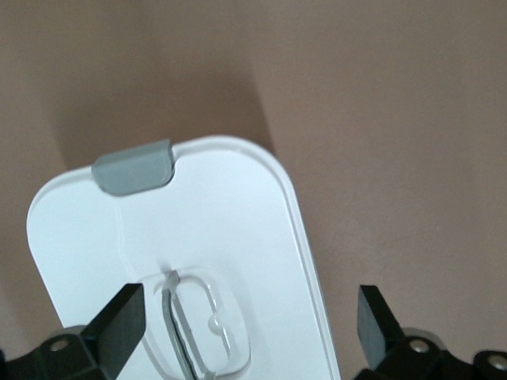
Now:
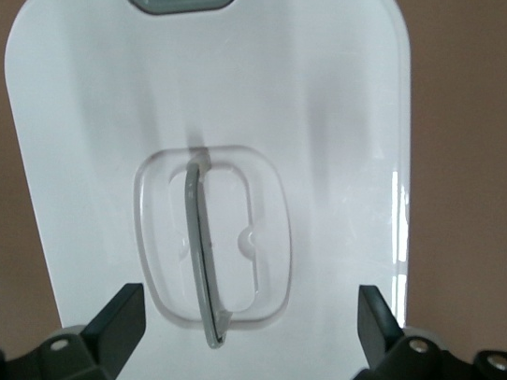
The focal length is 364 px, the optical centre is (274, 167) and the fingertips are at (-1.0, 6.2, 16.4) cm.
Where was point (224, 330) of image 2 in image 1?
out of view
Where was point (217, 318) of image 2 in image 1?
[203, 377]
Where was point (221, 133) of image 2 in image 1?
[181, 260]
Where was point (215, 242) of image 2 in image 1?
[192, 328]
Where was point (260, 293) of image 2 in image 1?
[232, 355]
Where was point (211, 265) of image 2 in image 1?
[193, 343]
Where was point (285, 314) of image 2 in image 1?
[252, 366]
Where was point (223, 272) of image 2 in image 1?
[202, 346]
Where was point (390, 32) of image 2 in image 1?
[276, 182]
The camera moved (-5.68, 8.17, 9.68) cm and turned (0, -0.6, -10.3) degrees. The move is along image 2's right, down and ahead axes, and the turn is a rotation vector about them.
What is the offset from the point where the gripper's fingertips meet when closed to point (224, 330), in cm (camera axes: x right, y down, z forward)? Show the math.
Match in image 1: out of view, so can't triangulate
Estimated depth ≈ 23.2 cm
Right of the camera = (x - centre x) × depth / focal length = (224 - 274) × 23.2 / 364 = -3.2 cm
Down from the camera = (y - centre y) × depth / focal length = (330 - 167) × 23.2 / 364 = 10.4 cm
Offset = (right, down, depth) - fingertips = (-3.2, 10.4, 23.2) - (-1.0, 6.2, 16.4) = (-2.2, 4.2, 6.8) cm
Between the fingers? no
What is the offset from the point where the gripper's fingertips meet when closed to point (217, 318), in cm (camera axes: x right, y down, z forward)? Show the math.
Match in image 1: (203, 377)
Lens distortion: small
Corrected for the turn = (203, 377) rotated by (0, 0.6, 10.3) degrees = (171, 361)
Shift in x = 171 - 217 = -46 px
Pixels from centre = 171 - 274 = -103 px
Depth = (focal length × move right - pixels from centre × move ahead) / shift = (364 × (-5.68) - (-103) × 9.68) / (-46) = (-2067.52 - (-997.04)) / (-46) = -1070.48 / (-46) = 23.3 cm
Right of the camera = (x - centre x) × depth / focal length = (217 - 274) × 23.3 / 364 = -3.6 cm
Down from the camera = (y - centre y) × depth / focal length = (318 - 167) × 23.3 / 364 = 9.7 cm
Offset = (right, down, depth) - fingertips = (-3.6, 9.7, 23.3) - (-1.0, 6.2, 16.4) = (-2.6, 3.5, 6.9) cm
Between the fingers? no
